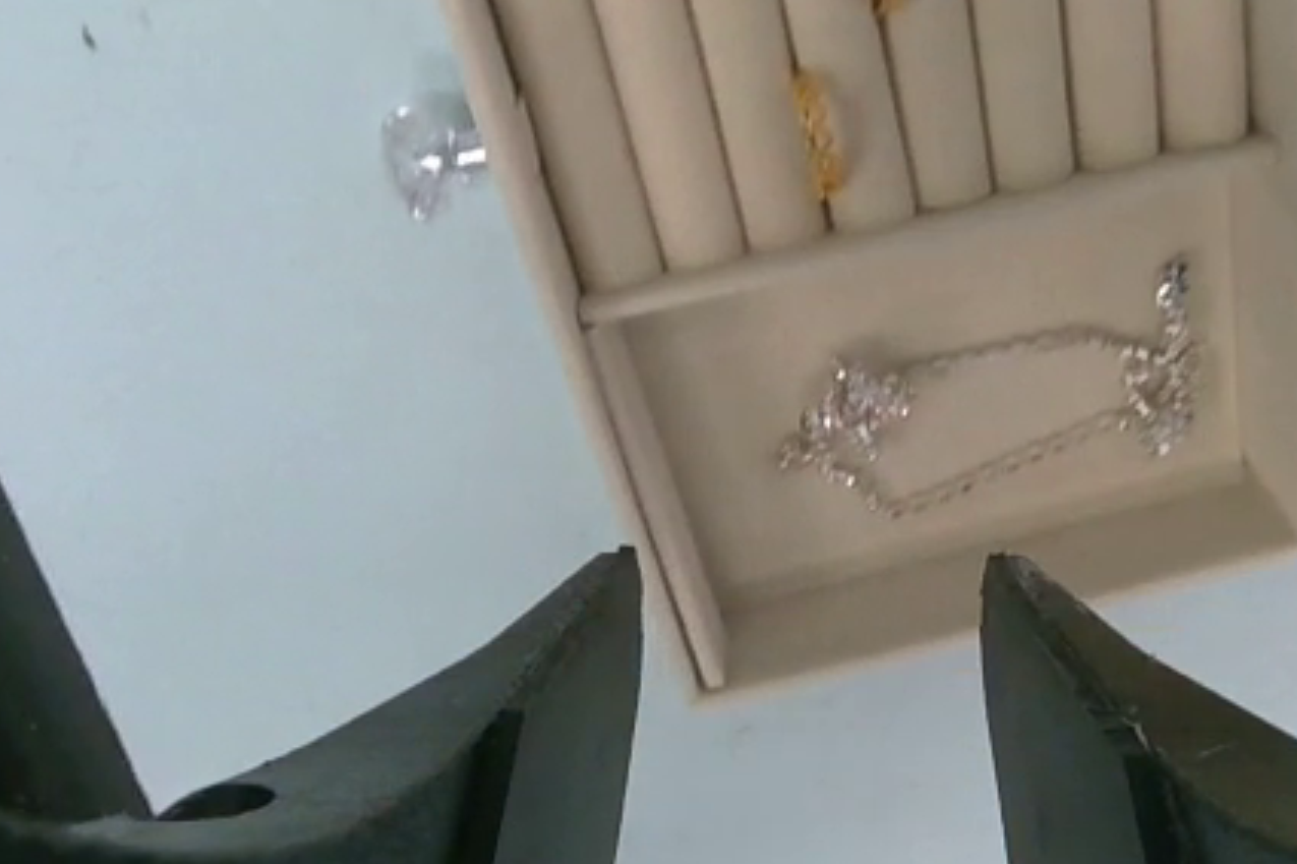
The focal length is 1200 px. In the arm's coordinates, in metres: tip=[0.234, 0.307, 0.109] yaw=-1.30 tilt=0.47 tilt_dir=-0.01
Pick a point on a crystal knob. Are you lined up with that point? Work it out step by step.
Crystal knob: at (428, 138)
Going straight down, the gripper lands at: (751, 332)
Offset right in the image ≈ -0.052 m
Offset up in the image ≈ 0.041 m
Image right, in the arm's axes = (cos(yaw), sin(yaw)) = (cos(-1.30), sin(-1.30)) = (0.267, -0.964)
Image up, in the arm's axes = (-sin(yaw), cos(yaw)) = (0.964, 0.267)
Move = offset right * image right + offset up * image up = -0.052 * (0.267, -0.964) + 0.041 * (0.964, 0.267) = (0.026, 0.061) m
Goal = tip + move = (0.234, 0.307) + (0.026, 0.061) = (0.260, 0.368) m
Length of the move = sqrt(0.026^2 + 0.061^2) = 0.066 m
Lined up (within 0.02 m)? 0.066 >= 0.02, so no
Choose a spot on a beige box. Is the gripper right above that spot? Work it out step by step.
Beige box: at (1087, 102)
Going straight down, the gripper lands at: (751, 332)
Offset right in the image ≈ 0.059 m
Offset up in the image ≈ 0.043 m
Image right, in the arm's axes = (cos(yaw), sin(yaw)) = (cos(-1.30), sin(-1.30)) = (0.267, -0.964)
Image up, in the arm's axes = (-sin(yaw), cos(yaw)) = (0.964, 0.267)
Move = offset right * image right + offset up * image up = 0.059 * (0.267, -0.964) + 0.043 * (0.964, 0.267) = (0.057, -0.045) m
Goal = tip + move = (0.234, 0.307) + (0.057, -0.045) = (0.291, 0.262) m
Length of the move = sqrt(0.057^2 + (-0.045)^2) = 0.073 m
Lined up (within 0.02 m)? 0.073 >= 0.02, so no
